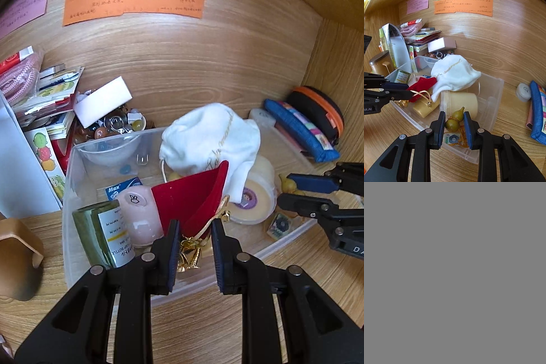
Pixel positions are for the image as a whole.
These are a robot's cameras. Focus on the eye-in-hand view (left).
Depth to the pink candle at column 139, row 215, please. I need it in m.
0.139 meters
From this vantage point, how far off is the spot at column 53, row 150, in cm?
14.1 centimeters
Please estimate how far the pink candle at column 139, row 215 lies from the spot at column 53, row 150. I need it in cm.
11.6 centimeters
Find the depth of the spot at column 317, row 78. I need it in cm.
25.5 centimeters
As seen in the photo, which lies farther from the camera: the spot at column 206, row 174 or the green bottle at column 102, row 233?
the spot at column 206, row 174
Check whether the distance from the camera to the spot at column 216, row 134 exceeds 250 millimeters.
no
